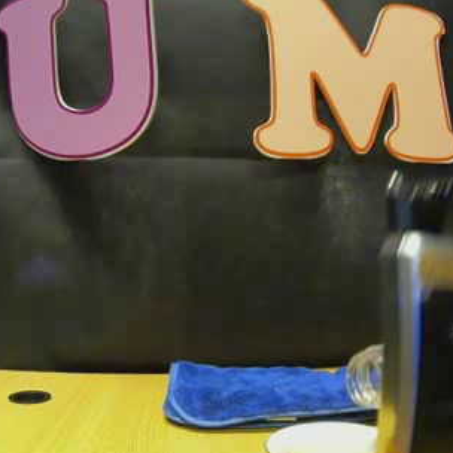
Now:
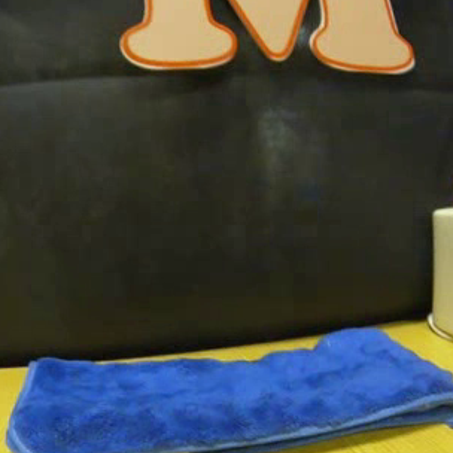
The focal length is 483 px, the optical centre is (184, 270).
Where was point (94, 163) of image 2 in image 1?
[226, 221]
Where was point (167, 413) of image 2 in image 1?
[283, 393]
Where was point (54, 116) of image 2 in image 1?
[199, 184]
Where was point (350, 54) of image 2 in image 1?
[414, 148]
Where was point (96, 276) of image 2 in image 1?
[218, 305]
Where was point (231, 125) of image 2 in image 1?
[325, 199]
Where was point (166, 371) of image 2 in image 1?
[271, 374]
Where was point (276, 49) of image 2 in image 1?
[360, 145]
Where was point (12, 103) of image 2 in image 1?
[167, 171]
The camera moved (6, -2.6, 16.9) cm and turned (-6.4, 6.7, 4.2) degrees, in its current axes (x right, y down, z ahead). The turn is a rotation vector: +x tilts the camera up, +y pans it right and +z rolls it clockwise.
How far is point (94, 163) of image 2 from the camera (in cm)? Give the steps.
Same point in image 1: (226, 221)
Lens distortion: too large to triangulate
Depth ≈ 44.6 cm
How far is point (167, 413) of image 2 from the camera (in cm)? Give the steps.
Same point in image 1: (283, 393)
Lens distortion: too large to triangulate
Depth ≈ 29.4 cm
